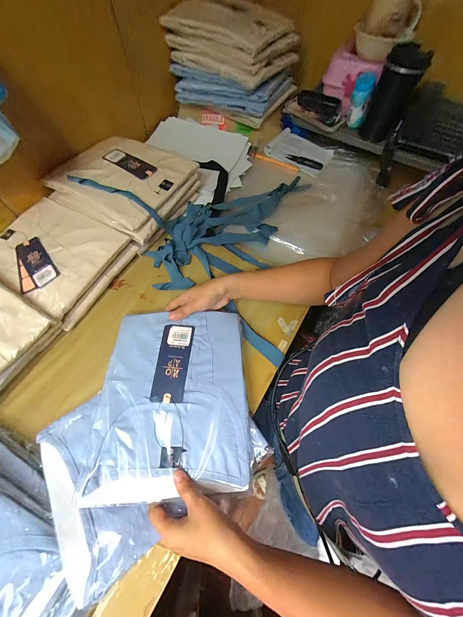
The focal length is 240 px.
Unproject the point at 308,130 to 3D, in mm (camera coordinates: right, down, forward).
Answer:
(214, -496, 661)

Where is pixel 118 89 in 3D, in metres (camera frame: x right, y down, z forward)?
(-0.284, -0.551, 0.596)

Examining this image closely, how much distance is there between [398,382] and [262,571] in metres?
0.231

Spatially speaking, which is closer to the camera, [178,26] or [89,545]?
[89,545]

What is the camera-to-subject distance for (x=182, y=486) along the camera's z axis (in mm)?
287

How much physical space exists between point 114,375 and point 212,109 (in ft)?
2.393

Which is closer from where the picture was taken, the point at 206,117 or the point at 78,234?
the point at 78,234

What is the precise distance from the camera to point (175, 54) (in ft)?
2.007

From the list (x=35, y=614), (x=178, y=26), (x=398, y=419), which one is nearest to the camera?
(x=398, y=419)

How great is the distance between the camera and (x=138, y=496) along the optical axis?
0.282 metres

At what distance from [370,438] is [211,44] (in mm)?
814

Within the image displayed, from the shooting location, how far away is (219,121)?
0.683 m

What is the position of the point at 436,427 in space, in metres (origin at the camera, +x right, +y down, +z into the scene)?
(0.135, 0.079, 0.156)

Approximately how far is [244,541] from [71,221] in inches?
22.78

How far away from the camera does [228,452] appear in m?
0.315

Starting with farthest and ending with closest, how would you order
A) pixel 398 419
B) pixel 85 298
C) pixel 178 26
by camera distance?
1. pixel 178 26
2. pixel 85 298
3. pixel 398 419

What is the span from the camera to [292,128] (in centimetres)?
66.6

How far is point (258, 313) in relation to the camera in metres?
0.451

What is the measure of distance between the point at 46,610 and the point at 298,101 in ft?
3.366

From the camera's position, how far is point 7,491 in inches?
10.95

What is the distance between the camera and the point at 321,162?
62.1cm

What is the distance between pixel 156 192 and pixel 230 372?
0.386 meters

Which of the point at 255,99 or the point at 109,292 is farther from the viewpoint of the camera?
the point at 255,99
